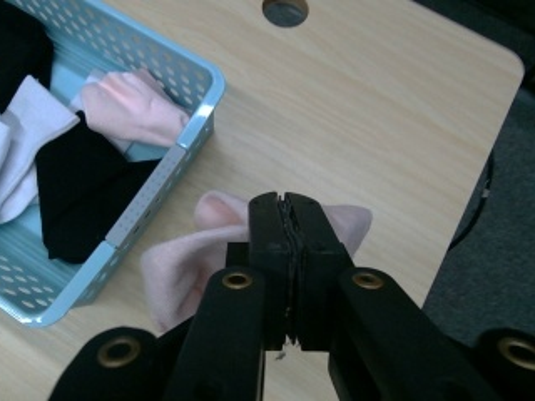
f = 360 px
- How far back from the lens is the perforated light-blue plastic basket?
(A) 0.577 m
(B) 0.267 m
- B
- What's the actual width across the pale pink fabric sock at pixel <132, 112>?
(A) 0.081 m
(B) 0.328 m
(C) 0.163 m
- A
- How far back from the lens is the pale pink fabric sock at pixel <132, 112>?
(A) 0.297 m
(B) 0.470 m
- A
